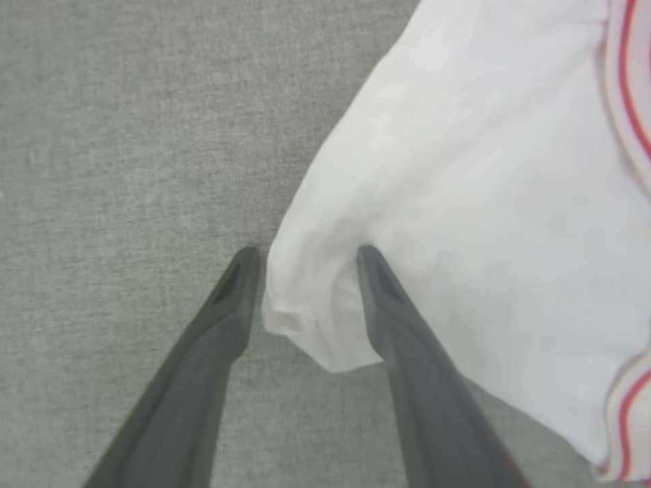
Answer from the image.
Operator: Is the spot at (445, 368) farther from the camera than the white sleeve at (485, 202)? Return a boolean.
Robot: false
